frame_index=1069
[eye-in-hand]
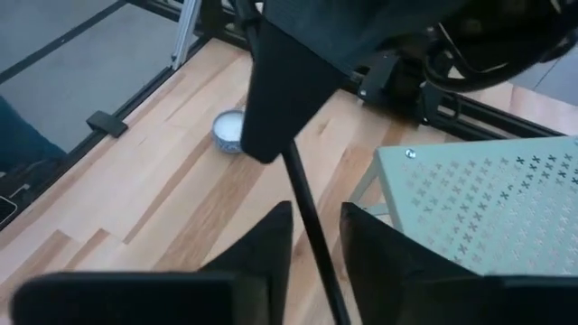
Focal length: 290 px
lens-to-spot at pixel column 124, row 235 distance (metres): 0.36
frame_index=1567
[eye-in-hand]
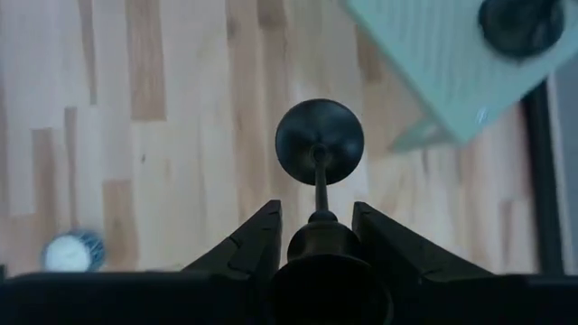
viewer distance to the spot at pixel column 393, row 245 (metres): 0.07
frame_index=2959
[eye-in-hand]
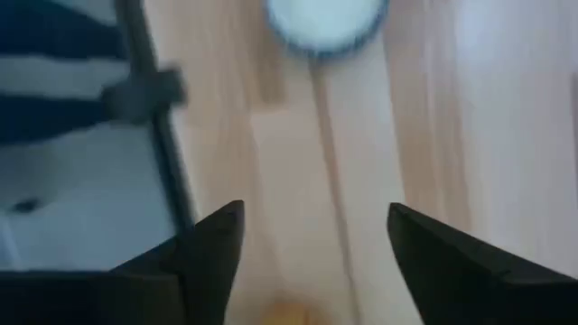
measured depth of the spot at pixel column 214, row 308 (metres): 0.08
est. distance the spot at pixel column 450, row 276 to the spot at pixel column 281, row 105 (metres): 0.13
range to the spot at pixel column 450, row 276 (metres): 0.07
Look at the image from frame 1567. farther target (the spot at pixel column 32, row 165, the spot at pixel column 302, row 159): spot at pixel column 32, row 165
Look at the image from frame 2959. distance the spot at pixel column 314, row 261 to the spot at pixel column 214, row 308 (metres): 0.13
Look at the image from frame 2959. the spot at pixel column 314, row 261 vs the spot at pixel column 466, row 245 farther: spot at pixel column 314, row 261
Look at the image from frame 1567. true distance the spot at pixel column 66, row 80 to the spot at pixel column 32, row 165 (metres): 0.12
